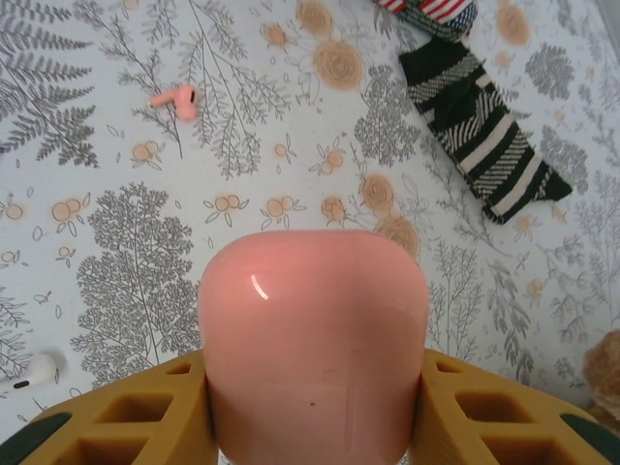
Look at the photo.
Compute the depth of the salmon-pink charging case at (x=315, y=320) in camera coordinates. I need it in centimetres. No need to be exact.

It's roughly 7 centimetres from the lens.

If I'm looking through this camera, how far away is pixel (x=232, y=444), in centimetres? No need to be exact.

About 8 centimetres from the camera.

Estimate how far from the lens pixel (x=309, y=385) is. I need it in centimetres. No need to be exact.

Maybe 7 centimetres.

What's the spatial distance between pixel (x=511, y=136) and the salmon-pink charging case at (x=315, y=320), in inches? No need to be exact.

They're about 13 inches apart.

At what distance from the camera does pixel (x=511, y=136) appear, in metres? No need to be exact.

Roughly 0.33 metres from the viewpoint.

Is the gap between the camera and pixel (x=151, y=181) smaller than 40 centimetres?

Yes

